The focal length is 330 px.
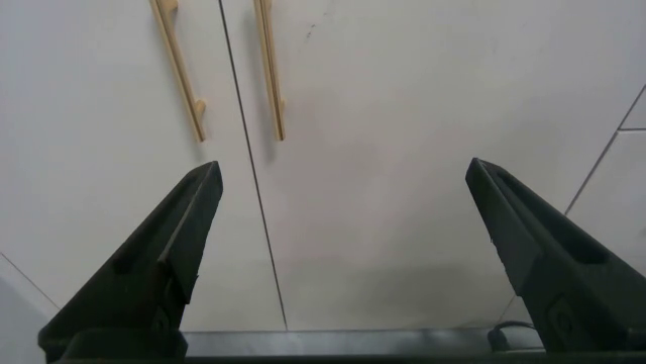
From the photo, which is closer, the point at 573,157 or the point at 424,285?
the point at 573,157

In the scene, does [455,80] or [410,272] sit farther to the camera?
[410,272]

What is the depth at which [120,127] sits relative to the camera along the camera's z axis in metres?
0.340

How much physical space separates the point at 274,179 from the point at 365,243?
6.83 inches

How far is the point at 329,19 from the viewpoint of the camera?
0.272m

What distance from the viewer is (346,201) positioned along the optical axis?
41.9 cm

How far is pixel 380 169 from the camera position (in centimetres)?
38.3

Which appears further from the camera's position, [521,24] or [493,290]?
[493,290]

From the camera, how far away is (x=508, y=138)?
1.171 feet

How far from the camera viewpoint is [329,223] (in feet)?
1.466

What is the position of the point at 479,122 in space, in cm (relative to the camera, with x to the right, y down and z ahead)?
(16.7, -6.6, 34.3)

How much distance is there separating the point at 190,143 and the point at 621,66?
434 millimetres

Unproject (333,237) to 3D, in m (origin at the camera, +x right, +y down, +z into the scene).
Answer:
(0.017, 0.072, 0.465)

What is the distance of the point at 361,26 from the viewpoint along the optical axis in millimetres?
276

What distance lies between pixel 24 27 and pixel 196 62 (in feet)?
0.455

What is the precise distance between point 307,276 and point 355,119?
0.298m

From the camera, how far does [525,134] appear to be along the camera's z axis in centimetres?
35.4

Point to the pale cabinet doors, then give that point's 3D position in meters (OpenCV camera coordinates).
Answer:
(404, 151), at (0.092, -0.039, 0.367)
